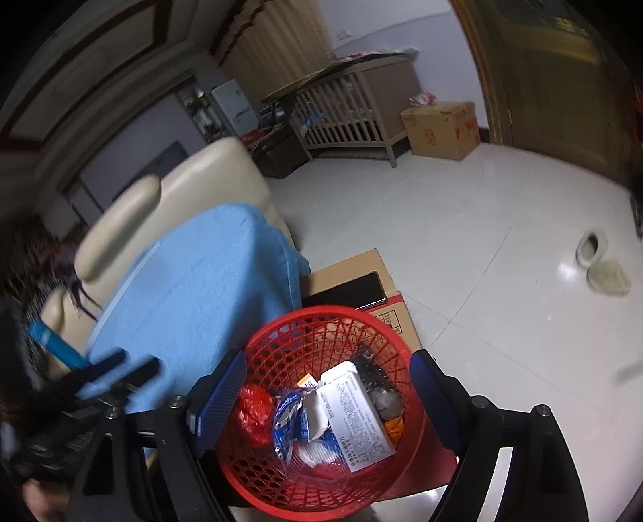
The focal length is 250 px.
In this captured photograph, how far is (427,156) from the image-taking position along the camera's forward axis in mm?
1600

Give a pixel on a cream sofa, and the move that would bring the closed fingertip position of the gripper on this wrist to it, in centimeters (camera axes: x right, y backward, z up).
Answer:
[168, 201], offset (-59.5, -63.7, 34.7)

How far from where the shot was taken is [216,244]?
1.496ft

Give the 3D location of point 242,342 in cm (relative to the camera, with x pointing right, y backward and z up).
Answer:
(-10.3, -29.2, -7.4)

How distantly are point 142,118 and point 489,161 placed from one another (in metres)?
5.15

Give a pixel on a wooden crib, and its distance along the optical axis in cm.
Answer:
[353,109], 151.4 cm

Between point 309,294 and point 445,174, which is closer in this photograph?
point 309,294

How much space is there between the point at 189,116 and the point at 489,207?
4894mm

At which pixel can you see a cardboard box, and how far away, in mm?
(367, 264), 497 mm

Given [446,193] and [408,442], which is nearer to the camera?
[408,442]

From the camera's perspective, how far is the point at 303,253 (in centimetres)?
141.6

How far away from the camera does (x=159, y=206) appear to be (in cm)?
75.3

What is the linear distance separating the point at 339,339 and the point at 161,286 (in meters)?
0.42

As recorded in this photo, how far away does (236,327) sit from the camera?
0.28 metres

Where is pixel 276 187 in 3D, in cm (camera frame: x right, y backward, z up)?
(-51.5, -245.1, 101.0)

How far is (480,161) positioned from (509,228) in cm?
75.8

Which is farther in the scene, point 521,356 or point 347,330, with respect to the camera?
point 521,356

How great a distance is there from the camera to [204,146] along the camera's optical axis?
3750 mm

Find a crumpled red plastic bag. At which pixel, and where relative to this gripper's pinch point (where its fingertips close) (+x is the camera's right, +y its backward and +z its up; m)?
(252, 414), offset (-0.086, -0.125, -0.118)

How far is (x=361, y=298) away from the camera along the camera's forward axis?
44.5cm

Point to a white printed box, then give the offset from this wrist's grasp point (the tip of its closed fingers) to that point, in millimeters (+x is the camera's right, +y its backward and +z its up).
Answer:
[353, 418], offset (28, -90, -98)

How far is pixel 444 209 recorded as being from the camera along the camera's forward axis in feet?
3.81
